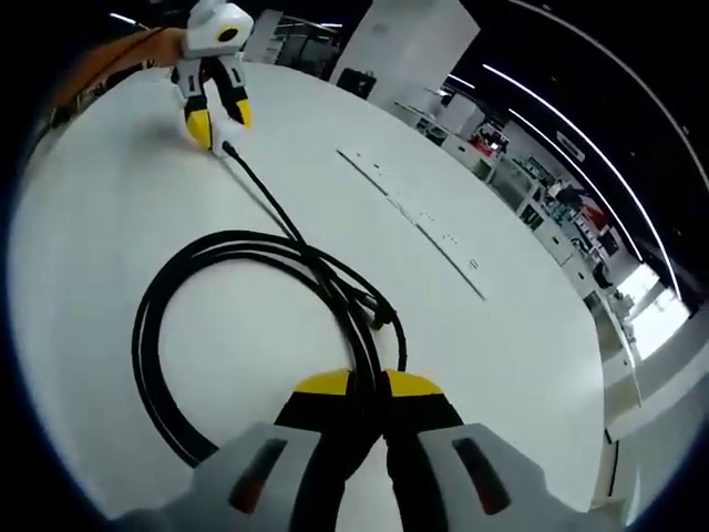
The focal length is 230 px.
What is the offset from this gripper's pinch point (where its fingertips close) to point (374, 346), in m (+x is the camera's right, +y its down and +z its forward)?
(-0.007, -0.008, 0.013)

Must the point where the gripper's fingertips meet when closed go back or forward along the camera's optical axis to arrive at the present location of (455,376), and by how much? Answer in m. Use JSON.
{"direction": "forward", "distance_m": 0.034}

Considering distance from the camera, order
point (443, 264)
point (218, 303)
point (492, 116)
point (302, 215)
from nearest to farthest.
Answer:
point (218, 303), point (302, 215), point (443, 264), point (492, 116)

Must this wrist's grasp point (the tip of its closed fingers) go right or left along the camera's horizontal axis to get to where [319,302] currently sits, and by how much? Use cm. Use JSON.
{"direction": "left", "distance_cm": 4.3}

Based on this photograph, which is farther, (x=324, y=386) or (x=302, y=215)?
(x=302, y=215)

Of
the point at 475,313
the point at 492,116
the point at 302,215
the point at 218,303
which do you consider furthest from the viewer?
the point at 492,116

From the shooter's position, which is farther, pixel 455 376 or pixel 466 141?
pixel 466 141

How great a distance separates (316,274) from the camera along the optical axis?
16.1 cm

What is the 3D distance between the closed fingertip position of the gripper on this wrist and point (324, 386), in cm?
5.0

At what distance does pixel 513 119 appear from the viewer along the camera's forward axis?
4417 millimetres

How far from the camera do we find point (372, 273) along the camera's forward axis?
7.59 inches

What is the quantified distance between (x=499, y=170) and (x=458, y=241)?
177.1cm

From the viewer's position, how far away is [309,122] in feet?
1.255

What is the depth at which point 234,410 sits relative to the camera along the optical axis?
0.087m

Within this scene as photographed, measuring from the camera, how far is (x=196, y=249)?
0.122 meters

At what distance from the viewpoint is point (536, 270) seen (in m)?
0.438

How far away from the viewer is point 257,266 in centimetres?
14.7

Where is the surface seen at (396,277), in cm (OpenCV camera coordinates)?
(2.4, 0.6, 20.2)

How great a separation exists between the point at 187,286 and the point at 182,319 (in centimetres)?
2.3

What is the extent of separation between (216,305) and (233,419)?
2.61 inches

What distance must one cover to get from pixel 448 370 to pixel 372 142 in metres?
0.449

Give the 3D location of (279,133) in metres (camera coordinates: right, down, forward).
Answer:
(-0.135, -0.210, 0.297)

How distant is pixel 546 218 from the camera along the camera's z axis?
162.6 cm

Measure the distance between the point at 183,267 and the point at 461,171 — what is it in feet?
2.661

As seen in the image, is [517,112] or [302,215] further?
[517,112]

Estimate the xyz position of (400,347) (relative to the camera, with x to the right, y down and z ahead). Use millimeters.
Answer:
(21, 50, 146)

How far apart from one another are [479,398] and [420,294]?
0.106 meters
